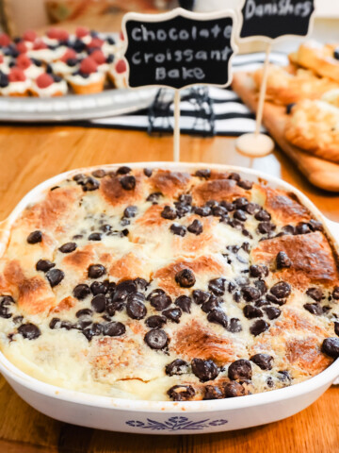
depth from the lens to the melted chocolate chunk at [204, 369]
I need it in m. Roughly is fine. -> It's roughly 0.39 meters from the lens.
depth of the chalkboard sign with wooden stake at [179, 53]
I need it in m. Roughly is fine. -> It's roughly 0.51 meters from the lens.
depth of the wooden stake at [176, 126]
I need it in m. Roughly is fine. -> It's roughly 0.54 meters from the lens.
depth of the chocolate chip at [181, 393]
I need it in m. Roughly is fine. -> It's roughly 0.38 meters from the lens.
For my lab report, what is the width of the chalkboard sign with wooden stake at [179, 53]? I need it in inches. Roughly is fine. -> About 3 inches across.
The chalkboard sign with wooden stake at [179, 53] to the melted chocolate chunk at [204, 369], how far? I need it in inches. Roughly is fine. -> It comes to 10 inches.
